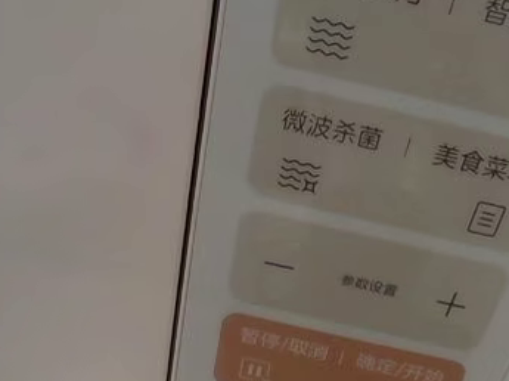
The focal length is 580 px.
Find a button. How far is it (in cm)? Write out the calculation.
Location: (303, 268)
Endpoints: (236, 253), (493, 311)
Size in the image = sqrt((493 - 236)^2 + (311 - 253)^2) = 263 px
Physical size ≈ 5.8 cm
Depth = focal length * physical size / size in the image = 580 * 5.8 / 263 = 12.8 cm
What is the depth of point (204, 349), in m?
0.140
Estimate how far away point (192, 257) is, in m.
0.128
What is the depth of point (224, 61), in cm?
10.6
